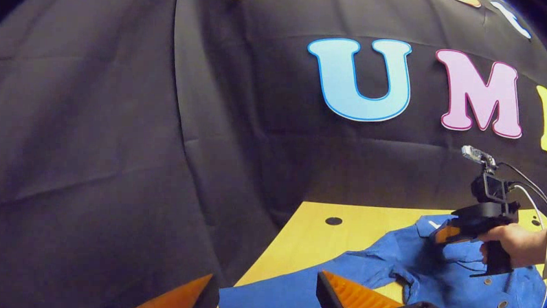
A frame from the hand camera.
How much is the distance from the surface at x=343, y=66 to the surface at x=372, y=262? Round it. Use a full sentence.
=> As the crow flies, the surface at x=343, y=66 to the surface at x=372, y=262 is 63 centimeters.
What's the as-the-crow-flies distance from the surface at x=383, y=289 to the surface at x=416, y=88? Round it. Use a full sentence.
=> A string stretched from the surface at x=383, y=289 to the surface at x=416, y=88 would measure 63 centimeters.
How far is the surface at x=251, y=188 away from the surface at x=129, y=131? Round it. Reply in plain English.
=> Straight-line distance, the surface at x=251, y=188 to the surface at x=129, y=131: 52 centimeters.
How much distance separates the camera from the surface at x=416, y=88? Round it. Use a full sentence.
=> From the look of it, the surface at x=416, y=88 is 56 centimeters from the camera.
